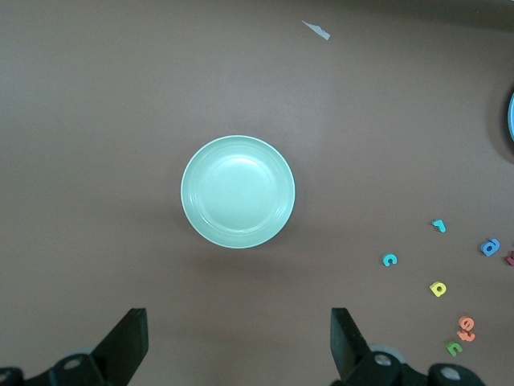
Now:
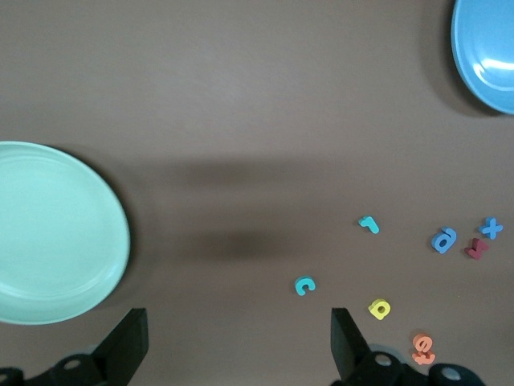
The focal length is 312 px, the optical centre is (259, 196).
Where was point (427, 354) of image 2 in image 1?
[469, 332]
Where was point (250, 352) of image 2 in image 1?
[343, 301]
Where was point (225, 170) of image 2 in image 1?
[354, 173]
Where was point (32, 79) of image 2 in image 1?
[258, 103]
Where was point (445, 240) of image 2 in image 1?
[491, 247]
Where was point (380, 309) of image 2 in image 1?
[438, 288]
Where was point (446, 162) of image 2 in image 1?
[496, 192]
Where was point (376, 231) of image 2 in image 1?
[443, 230]
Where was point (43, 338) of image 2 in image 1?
[218, 261]
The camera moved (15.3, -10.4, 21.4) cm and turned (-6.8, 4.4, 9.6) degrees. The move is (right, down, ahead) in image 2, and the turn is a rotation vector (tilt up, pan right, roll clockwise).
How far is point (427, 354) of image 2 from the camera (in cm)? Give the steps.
Match in image 1: (469, 332)
Lens distortion: small
Without the rotation = (469, 332) rotated by (6.8, -4.4, -9.6) degrees = (444, 253)
Parallax in y = 253 - 354 = -101 px
Pixels from centre = 253 - 196 = 57 px
Depth = (focal length · move down - pixels from centre · move ahead) / parallax = (312 · (-10.4) - 57 · 21.4) / (-101) = (-3244.8 - 1219.8) / (-101) = -4464.6 / (-101) = 44.2 cm
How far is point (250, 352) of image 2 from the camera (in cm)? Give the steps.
Match in image 1: (343, 301)
Lens distortion: small
Without the rotation = (343, 301) rotated by (6.8, -4.4, -9.6) degrees = (328, 247)
Parallax in y = 247 - 352 = -105 px
Pixels from centre = 247 - 196 = 51 px
Depth = (focal length · move down - pixels from centre · move ahead) / parallax = (312 · (-10.4) - 51 · 21.4) / (-105) = (-3244.8 - 1091.4) / (-105) = -4336.2 / (-105) = 41.3 cm
